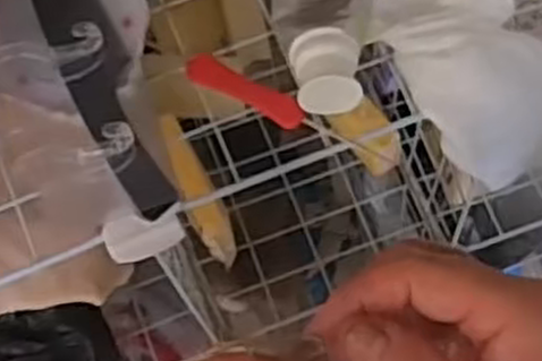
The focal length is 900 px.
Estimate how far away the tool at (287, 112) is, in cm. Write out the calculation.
Edges: (189, 59), (400, 164)
Physical size across the line of sight ≈ 12.1 cm
Size in the image = √((400 - 189)² + (164 - 59)²) = 236 px
Depth = focal length × physical size / size in the image = 900 × 12.1 / 236 = 46.1 cm
